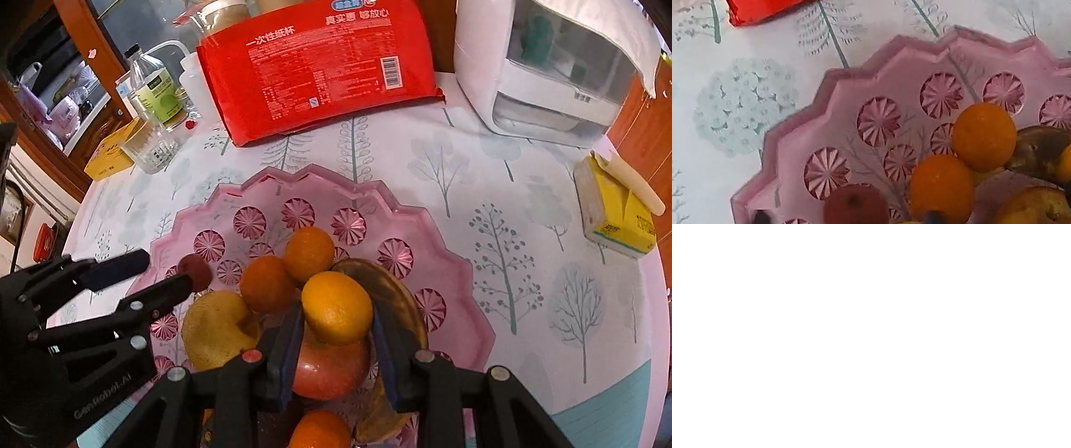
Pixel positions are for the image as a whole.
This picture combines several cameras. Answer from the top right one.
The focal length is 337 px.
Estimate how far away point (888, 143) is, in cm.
19.9
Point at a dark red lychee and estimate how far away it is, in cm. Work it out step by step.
Pixel: (856, 213)
Endpoints: (823, 215), (889, 215)
Size in the image = 889 − 823 = 66 px
Physical size ≈ 3.6 cm
Distance = focal length × physical size ÷ size in the image = 337 × 3.6 ÷ 66 = 18.4 cm
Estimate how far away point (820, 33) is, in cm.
27.7
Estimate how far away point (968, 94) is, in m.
0.200
